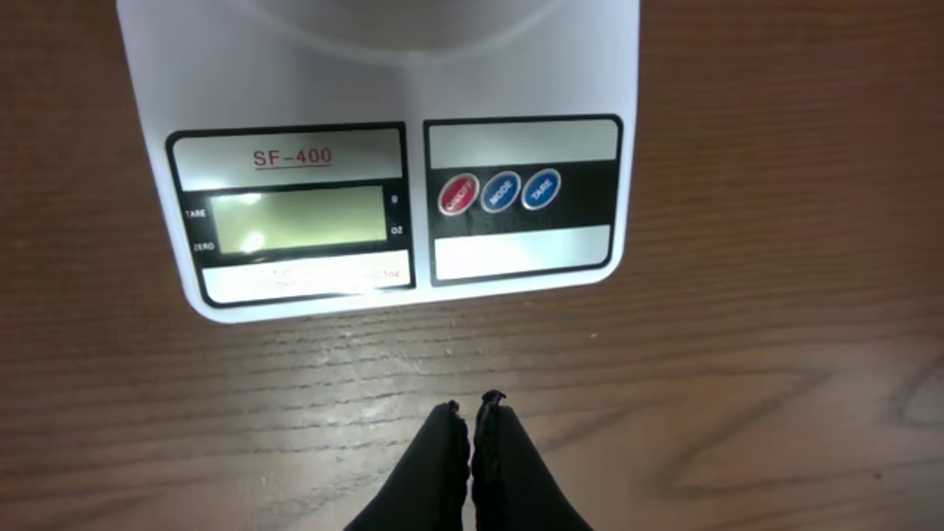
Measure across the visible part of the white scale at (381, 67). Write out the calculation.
Real span ≈ 15.1 cm
Edges: (151, 162), (632, 162)
Apparent span = 632 − 151 = 481 px
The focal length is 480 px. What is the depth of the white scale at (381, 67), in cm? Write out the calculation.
Depth = focal length × real span / apparent span = 480 × 15.1 / 481 = 15.1 cm
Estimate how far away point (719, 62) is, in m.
0.188
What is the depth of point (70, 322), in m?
0.158
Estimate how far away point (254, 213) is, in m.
0.146
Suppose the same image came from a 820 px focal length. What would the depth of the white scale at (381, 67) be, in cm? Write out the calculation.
Depth = focal length × real span / apparent span = 820 × 15.1 / 481 = 25.7 cm
